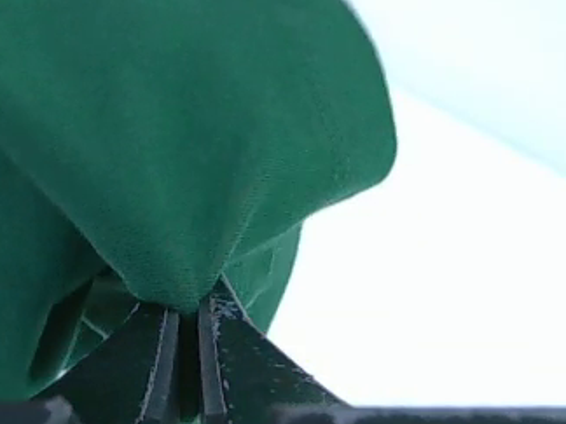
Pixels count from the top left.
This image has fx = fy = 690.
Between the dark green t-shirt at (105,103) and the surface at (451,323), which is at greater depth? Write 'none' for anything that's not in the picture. The surface at (451,323)
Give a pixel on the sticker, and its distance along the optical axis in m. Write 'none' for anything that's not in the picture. none
